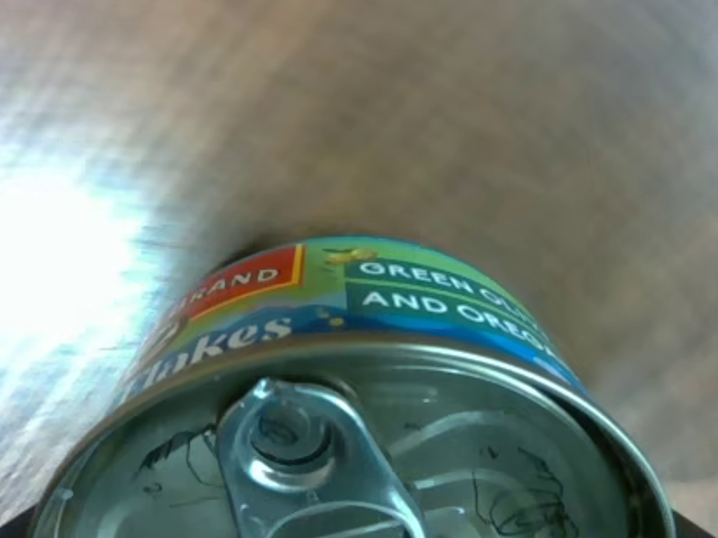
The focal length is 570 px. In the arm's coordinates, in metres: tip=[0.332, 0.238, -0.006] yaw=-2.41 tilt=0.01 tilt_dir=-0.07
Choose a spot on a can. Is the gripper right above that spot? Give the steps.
Can: pixel (361, 446)
Where the gripper would land: (358, 455)
Gap right in the picture ≈ 0.001 m
Gap up in the picture ≈ 0.025 m
Picture right, in the arm's axes = (cos(yaw), sin(yaw)) = (cos(-2.41), sin(-2.41)) = (-0.744, -0.668)
Picture up, in the arm's axes = (-sin(yaw), cos(yaw)) = (0.668, -0.744)
Move = gap right · picture right + gap up · picture up = 0.001 · (-0.744, -0.668) + 0.025 · (0.668, -0.744) = (0.016, -0.019) m
Target = tip + move = (0.332, 0.238) + (0.016, -0.019) = (0.348, 0.219) m
Length of the move = √(0.016² + (-0.019)²) = 0.025 m
Lined up (within 0.02 m)? 0.025 ≥ 0.02, so no
